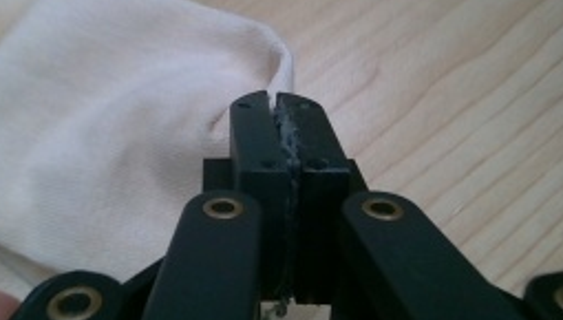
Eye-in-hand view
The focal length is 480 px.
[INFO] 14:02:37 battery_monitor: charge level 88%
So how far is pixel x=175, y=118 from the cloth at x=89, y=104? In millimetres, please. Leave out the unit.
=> 26
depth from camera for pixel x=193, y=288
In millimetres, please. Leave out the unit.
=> 59
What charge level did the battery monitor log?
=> 88%
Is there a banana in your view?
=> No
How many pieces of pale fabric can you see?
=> One
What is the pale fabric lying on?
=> The pale fabric is lying on a light wooden surface.
